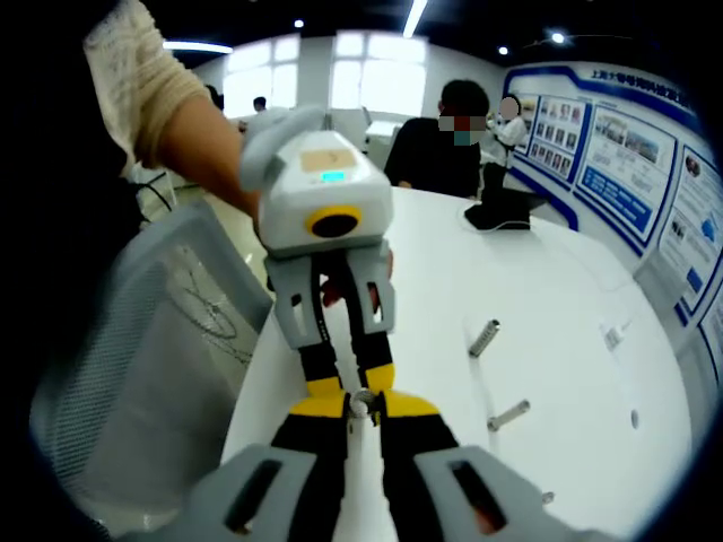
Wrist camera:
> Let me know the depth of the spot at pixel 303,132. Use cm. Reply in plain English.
In this image, the depth of the spot at pixel 303,132 is roughly 10.3 cm.
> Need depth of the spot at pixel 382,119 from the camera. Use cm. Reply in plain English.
Along the camera's viewing axis, the spot at pixel 382,119 is 366.3 cm out.
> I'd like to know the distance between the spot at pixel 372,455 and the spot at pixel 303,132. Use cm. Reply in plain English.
From the spot at pixel 372,455 to the spot at pixel 303,132 it is 24.2 cm.
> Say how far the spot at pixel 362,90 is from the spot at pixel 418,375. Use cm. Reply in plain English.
distance from the spot at pixel 362,90 to the spot at pixel 418,375 is roughly 465.3 cm
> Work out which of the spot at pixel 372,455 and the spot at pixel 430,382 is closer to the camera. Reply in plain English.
The spot at pixel 372,455 and the spot at pixel 430,382 differ in depth, and the closer of them is the spot at pixel 372,455.
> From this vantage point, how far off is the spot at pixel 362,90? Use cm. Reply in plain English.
As far as I can tell, the spot at pixel 362,90 is 330.0 cm from the camera.
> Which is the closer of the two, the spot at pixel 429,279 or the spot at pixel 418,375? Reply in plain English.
When the spot at pixel 429,279 and the spot at pixel 418,375 are compared by distance to the camera, the closer is the spot at pixel 418,375.
